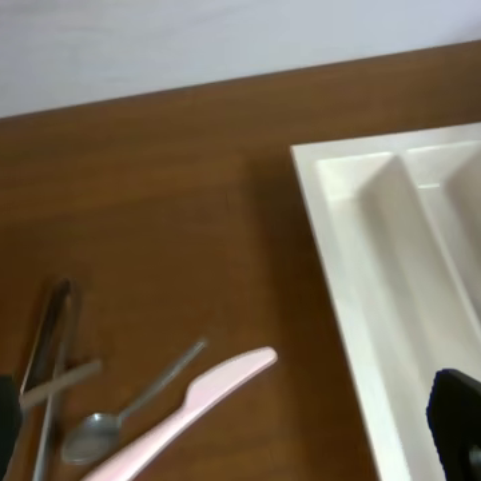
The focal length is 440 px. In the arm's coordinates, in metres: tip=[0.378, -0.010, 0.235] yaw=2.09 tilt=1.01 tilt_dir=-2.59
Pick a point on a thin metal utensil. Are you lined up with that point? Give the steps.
Thin metal utensil: at (94, 438)
Going straight down, the gripper lands at: (245, 471)
Offset right in the picture: about -0.110 m
Offset up in the picture: about 0.021 m
Picture right, in the arm's axes = (cos(yaw), sin(yaw)) = (cos(2.09), sin(2.09)) = (-0.496, 0.868)
Picture up, in the arm's axes = (-sin(yaw), cos(yaw)) = (-0.868, -0.496)
Move = offset right * picture right + offset up * picture up = -0.110 * (-0.496, 0.868) + 0.021 * (-0.868, -0.496) = (0.036, -0.106) m
Target = tip + move = (0.378, -0.010) + (0.036, -0.106) = (0.414, -0.116) m
Length of the move = sqrt(0.036^2 + (-0.106)^2) = 0.112 m
Lined up (within 0.02 m)? 0.112 >= 0.02, so no
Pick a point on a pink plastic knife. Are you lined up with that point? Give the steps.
Pink plastic knife: at (213, 386)
Going straight down, the gripper lands at: (245, 471)
Offset right in the picture: about -0.024 m
Offset up in the picture: about 0.057 m
Picture right, in the arm's axes = (cos(yaw), sin(yaw)) = (cos(2.09), sin(2.09)) = (-0.496, 0.868)
Picture up, in the arm's axes = (-sin(yaw), cos(yaw)) = (-0.868, -0.496)
Move = offset right * picture right + offset up * picture up = -0.024 * (-0.496, 0.868) + 0.057 * (-0.868, -0.496) = (-0.038, -0.049) m
Target = tip + move = (0.378, -0.010) + (-0.038, -0.049) = (0.340, -0.059) m
Length of the move = sqrt((-0.038)^2 + (-0.049)^2) = 0.062 m
Lined up (within 0.02 m)? 0.062 >= 0.02, so no
